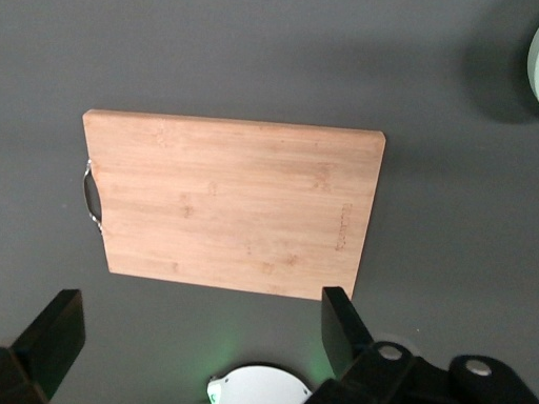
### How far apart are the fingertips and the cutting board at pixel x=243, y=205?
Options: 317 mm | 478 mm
317 mm

